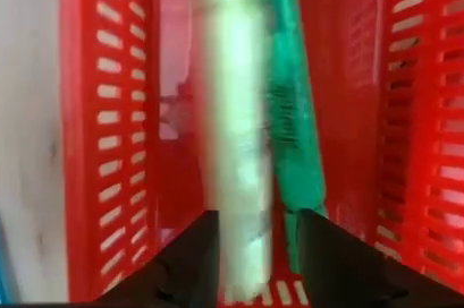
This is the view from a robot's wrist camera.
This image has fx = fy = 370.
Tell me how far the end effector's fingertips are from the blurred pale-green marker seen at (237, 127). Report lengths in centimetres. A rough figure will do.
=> About 3 cm.
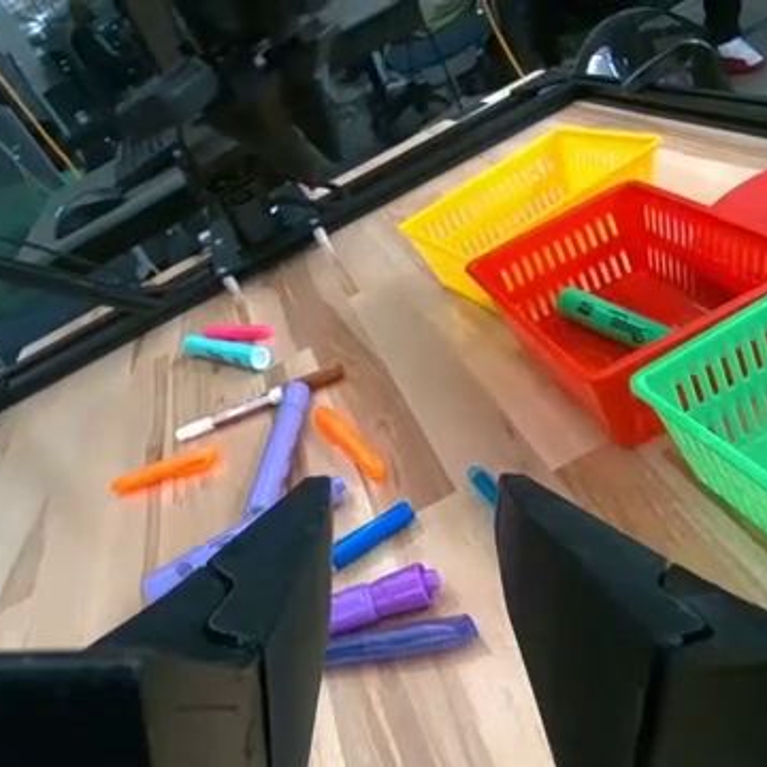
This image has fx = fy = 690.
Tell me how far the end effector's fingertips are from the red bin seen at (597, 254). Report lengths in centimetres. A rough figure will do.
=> About 35 cm.
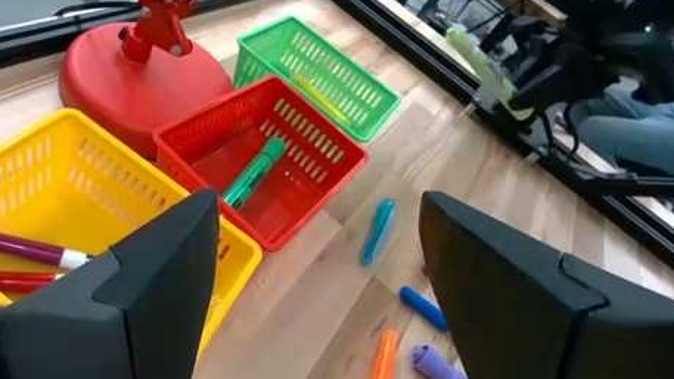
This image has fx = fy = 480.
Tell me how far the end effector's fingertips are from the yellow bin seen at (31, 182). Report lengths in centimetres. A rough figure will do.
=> About 25 cm.
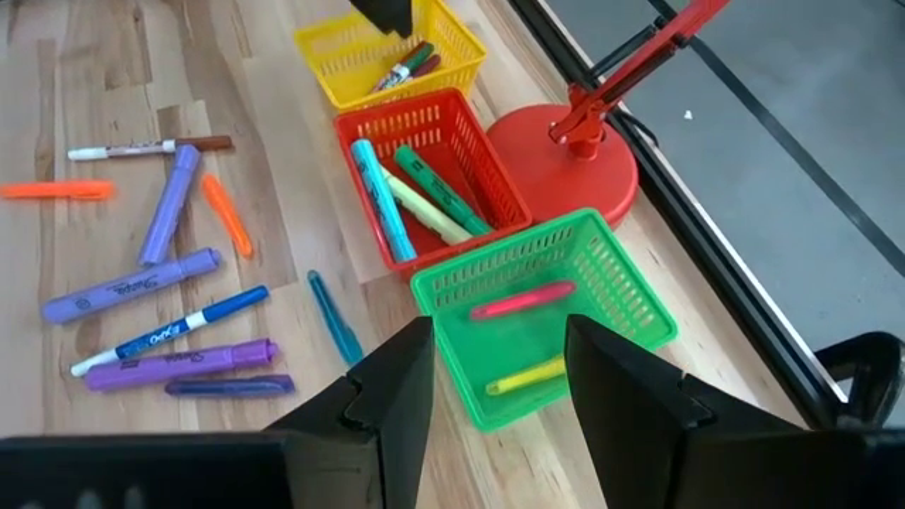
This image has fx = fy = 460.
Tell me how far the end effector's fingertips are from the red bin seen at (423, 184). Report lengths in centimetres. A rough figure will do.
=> About 30 cm.
